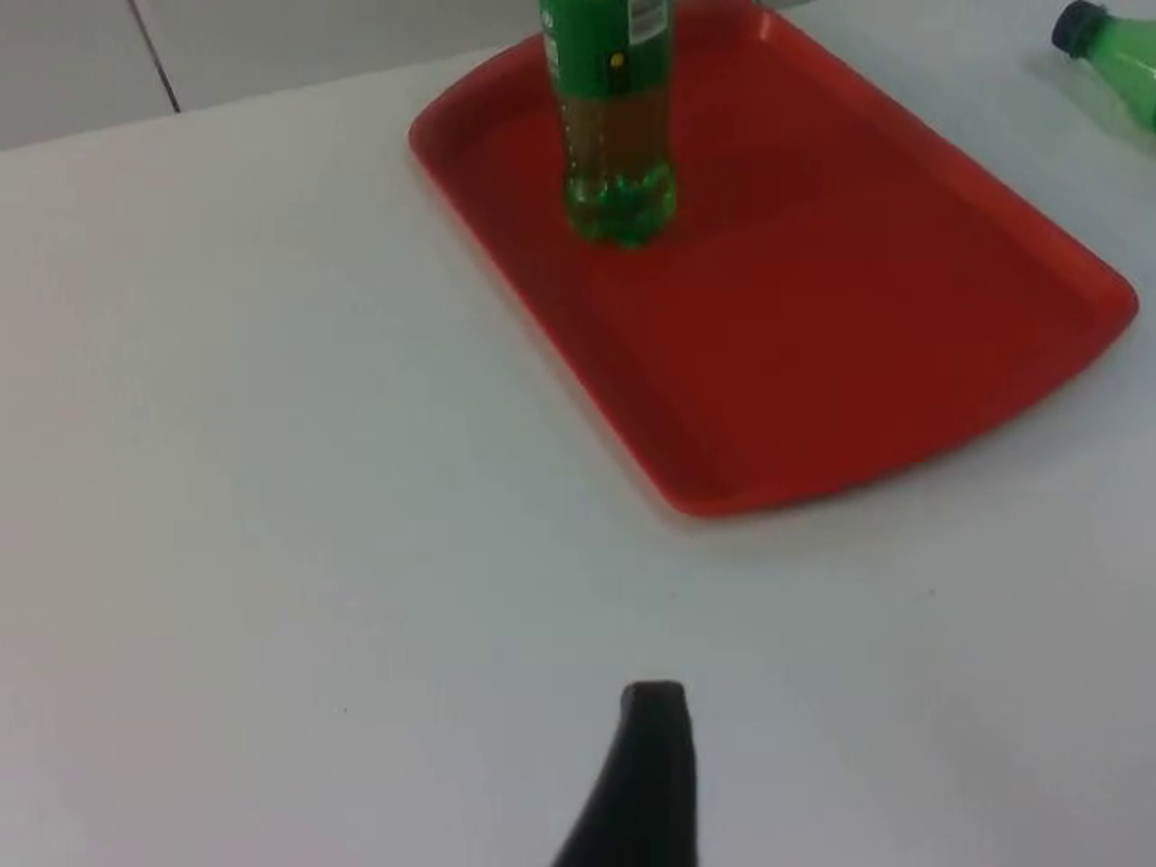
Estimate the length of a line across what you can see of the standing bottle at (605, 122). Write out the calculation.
Actual size ~ 5.4 cm
Endpoints: (560, 123), (670, 122)
Size in the image = sqrt((670 - 560)**2 + (123 - 122)**2) = 110 px
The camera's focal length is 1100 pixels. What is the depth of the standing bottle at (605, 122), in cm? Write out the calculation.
Depth = focal length * actual size / size in the image = 1100 * 5.4 / 110 = 54.0 cm
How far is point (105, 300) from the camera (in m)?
0.59
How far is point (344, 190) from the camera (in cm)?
64.4
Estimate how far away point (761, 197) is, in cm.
61.2
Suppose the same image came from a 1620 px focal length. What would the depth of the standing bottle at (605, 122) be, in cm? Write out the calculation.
Depth = focal length * actual size / size in the image = 1620 * 5.4 / 110 = 79.5 cm
